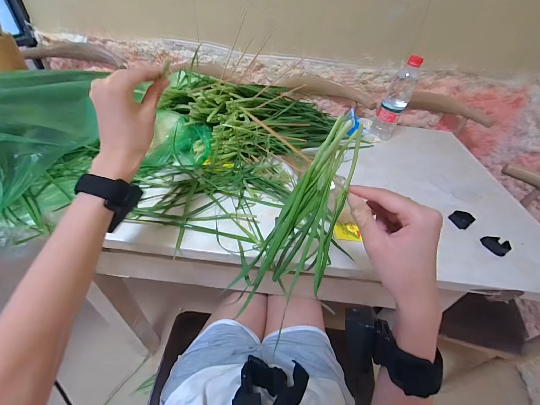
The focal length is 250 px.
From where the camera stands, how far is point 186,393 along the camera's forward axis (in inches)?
14.46

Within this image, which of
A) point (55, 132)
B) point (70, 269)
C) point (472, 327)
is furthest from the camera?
point (472, 327)

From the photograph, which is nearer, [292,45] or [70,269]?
[70,269]

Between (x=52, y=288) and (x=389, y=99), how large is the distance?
0.79m

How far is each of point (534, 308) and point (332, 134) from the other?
1.55 metres

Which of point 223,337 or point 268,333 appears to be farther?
point 268,333

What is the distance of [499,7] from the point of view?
2.821 ft

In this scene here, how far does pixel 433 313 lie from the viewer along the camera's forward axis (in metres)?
0.23

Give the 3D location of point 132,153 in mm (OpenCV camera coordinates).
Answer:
(-162, -57, 290)

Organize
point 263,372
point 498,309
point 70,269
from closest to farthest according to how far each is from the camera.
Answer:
point 70,269, point 263,372, point 498,309

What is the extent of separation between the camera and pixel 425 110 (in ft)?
4.47

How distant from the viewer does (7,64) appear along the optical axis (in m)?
0.59

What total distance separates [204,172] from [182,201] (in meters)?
0.09

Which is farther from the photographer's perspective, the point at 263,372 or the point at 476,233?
the point at 476,233

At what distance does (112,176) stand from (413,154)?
0.76 meters

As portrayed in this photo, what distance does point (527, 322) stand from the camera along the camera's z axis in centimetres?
117.3

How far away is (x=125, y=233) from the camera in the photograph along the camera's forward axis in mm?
400

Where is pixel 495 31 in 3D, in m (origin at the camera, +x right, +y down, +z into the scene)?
(0.804, -0.612, 0.886)

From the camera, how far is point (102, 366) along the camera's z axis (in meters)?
0.85

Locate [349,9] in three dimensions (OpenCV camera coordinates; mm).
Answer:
(351, -853, 1091)

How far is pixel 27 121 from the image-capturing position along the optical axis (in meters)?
0.42

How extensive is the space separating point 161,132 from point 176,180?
106 millimetres

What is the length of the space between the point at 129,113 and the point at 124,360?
985mm
